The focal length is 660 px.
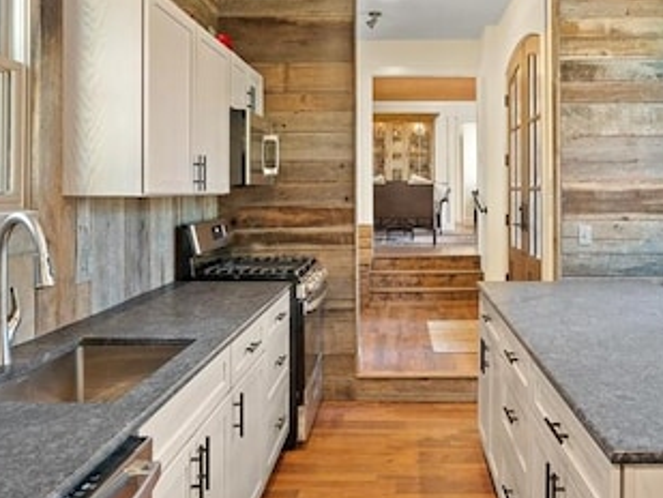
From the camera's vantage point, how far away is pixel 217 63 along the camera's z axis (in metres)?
3.00

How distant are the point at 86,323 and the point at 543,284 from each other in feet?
6.33

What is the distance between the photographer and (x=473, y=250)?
8325mm

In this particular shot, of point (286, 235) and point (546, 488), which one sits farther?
point (286, 235)

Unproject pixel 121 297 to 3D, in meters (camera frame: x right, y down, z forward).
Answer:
(-0.81, 0.18, 2.77)

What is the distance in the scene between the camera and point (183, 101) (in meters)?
2.60

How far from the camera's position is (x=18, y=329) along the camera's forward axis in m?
2.10

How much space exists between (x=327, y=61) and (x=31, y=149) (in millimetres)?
2145

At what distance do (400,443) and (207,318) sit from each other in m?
1.51

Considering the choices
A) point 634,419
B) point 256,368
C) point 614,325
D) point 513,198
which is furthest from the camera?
point 513,198

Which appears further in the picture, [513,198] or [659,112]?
[513,198]

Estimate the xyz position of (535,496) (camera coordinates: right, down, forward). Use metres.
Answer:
(0.61, 0.72, 1.97)

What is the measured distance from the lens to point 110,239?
8.75 feet

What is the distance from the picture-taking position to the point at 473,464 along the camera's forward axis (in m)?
3.21

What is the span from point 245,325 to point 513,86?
367cm

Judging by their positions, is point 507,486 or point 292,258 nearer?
point 507,486

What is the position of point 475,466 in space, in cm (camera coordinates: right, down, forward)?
(69, 102, 318)

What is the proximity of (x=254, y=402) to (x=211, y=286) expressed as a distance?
74 cm

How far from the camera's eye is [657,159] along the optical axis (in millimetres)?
3560

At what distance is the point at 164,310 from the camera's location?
8.64 feet

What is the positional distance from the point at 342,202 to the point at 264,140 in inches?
23.2

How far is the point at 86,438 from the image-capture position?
1.39 meters

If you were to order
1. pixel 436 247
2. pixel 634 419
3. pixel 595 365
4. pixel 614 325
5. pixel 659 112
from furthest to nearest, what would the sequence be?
pixel 436 247 → pixel 659 112 → pixel 614 325 → pixel 595 365 → pixel 634 419
